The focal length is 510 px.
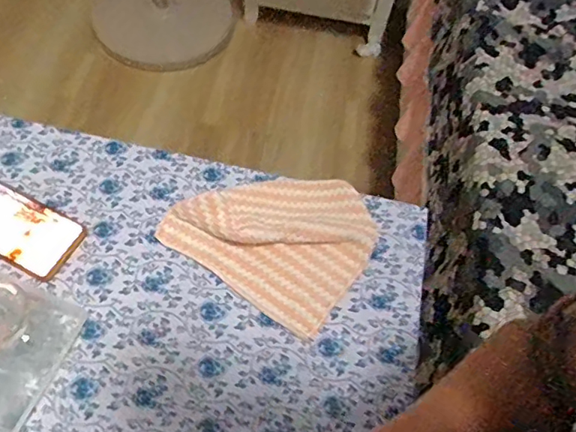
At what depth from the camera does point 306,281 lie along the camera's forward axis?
0.592m

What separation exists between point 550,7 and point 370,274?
76.1cm

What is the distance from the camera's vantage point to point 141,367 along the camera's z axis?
0.526m

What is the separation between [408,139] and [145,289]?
0.749 metres

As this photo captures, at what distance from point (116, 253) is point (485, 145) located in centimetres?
58.6

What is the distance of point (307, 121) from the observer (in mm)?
1573

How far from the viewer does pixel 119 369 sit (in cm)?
52.2

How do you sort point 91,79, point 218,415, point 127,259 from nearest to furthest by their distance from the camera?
1. point 218,415
2. point 127,259
3. point 91,79

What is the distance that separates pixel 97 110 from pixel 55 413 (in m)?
1.280

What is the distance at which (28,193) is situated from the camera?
2.006 feet

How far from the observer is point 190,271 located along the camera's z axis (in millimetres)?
586

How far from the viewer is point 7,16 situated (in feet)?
4.834

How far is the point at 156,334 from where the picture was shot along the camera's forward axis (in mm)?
546

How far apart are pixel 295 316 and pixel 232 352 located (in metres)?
0.079

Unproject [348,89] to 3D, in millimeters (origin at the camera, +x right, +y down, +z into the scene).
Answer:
(176, -371, 1517)

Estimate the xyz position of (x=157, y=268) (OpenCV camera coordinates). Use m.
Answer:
(-0.150, 0.061, 0.582)

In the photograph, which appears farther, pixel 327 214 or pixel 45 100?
pixel 45 100

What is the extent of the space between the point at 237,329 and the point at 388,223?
0.233 metres

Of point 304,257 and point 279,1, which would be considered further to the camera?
point 279,1

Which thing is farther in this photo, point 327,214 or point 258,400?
point 327,214

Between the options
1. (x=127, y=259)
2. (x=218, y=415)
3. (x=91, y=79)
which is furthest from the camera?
(x=91, y=79)

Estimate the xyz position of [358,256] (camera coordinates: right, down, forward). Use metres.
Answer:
(0.083, 0.047, 0.611)

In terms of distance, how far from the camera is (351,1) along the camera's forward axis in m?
1.510
